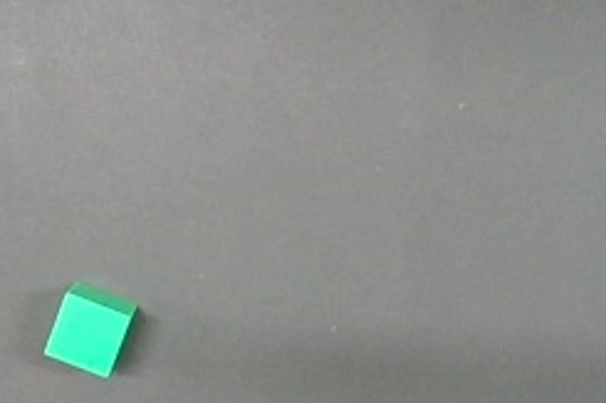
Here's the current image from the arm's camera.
The green cube at pixel 90,330 — how wide is it in reality?
1: 0.034 m
2: 0.011 m
3: 0.006 m
4: 0.019 m
1
what is distance of the green cube at pixel 90,330 to the camera
1: 0.094 m
2: 0.163 m
3: 0.494 m
4: 0.284 m
3
